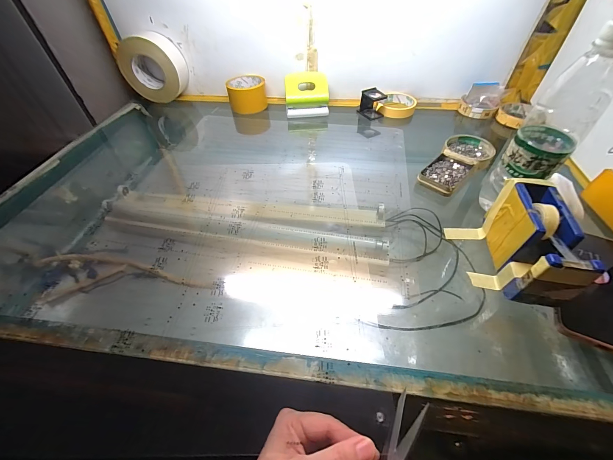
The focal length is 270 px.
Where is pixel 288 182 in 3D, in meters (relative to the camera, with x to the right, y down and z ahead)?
(-0.030, -0.081, 0.460)

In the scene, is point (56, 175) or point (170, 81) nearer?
point (56, 175)

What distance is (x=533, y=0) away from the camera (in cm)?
52.2

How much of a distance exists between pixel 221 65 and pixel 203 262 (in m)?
0.549

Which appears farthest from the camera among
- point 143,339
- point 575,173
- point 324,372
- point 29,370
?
point 575,173

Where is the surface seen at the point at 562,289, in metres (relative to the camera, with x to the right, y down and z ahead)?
(0.252, 0.059, 0.262)

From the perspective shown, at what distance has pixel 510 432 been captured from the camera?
30.74 inches

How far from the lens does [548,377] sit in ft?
1.330

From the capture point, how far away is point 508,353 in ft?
1.402

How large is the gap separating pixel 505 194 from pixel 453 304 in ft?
0.776

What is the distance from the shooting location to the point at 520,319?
17.98 inches

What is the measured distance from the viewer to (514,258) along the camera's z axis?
30.1cm

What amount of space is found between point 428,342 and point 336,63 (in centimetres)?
62.5

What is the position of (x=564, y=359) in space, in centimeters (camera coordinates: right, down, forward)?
(40.5, 20.2, 41.9)

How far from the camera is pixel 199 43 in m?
0.622

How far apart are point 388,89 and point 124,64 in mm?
636

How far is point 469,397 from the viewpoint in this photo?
0.248 m

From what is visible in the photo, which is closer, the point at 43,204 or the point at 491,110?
the point at 43,204

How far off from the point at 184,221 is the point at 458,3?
678 mm

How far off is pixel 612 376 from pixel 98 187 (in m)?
1.093

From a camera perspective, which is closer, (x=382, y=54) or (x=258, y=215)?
(x=258, y=215)

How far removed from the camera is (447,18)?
1.831ft

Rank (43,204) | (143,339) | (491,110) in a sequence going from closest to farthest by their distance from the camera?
(143,339) → (43,204) → (491,110)
